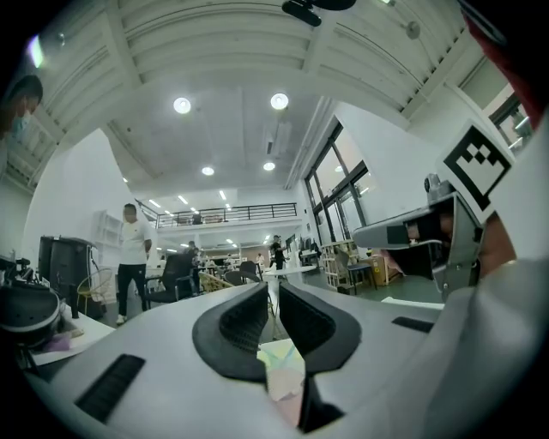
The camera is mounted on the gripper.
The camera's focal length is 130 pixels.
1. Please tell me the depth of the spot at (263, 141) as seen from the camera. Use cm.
about 465.1 centimeters
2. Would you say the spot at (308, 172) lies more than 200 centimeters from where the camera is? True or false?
true
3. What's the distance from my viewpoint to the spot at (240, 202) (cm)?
about 650.4 centimeters
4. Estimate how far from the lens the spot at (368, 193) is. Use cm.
about 288.5 centimeters
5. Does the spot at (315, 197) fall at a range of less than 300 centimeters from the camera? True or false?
false
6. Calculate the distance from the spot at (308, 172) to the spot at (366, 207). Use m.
about 3.379 meters
